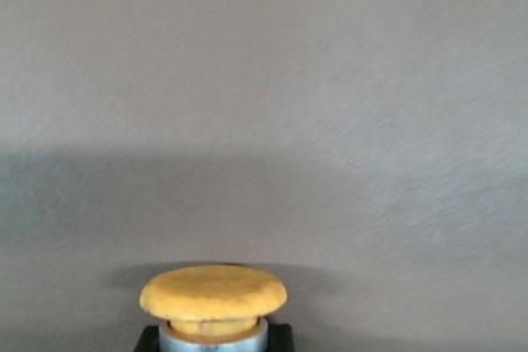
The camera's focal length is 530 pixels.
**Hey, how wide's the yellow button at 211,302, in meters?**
0.039 m

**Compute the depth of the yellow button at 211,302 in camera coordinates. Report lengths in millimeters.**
137 mm

